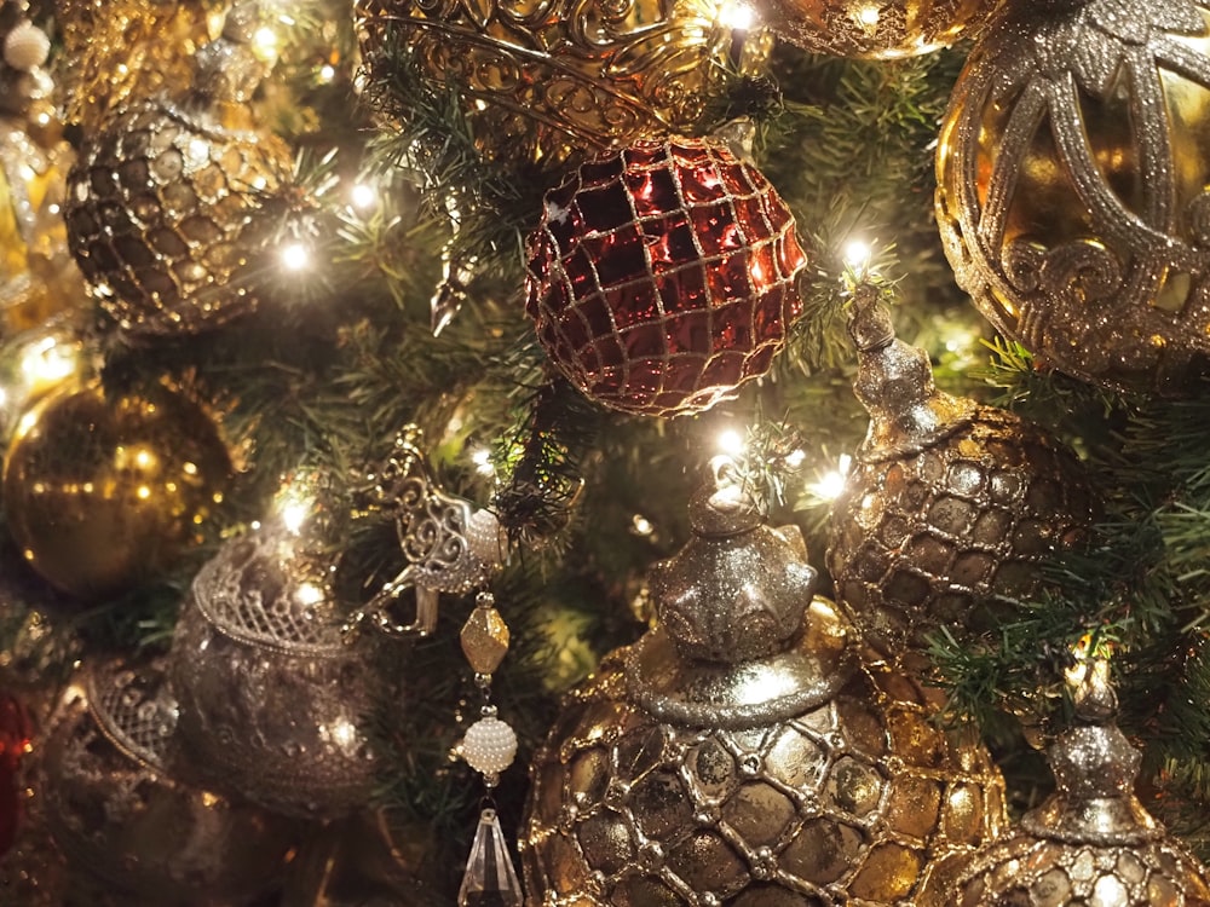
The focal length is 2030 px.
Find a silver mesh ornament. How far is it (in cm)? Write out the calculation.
Location: (274, 681)
Edge pixels: (237, 538), (310, 816)
Size in the image = sqrt((310 - 237)^2 + (816 - 538)^2) = 287 px
True size: about 10.1 cm
Distance = focal length * true size / size in the image = 2030 * 10.1 / 287 = 71.4 cm
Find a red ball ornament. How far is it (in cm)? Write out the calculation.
Location: (663, 276)
Edge pixels: (578, 387), (750, 165)
Size in the image = sqrt((750 - 578)^2 + (387 - 165)^2) = 281 px
True size: about 8.1 cm
Distance = focal length * true size / size in the image = 2030 * 8.1 / 281 = 58.5 cm
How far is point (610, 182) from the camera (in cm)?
58.4
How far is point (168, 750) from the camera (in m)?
0.81
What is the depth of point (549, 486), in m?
0.66
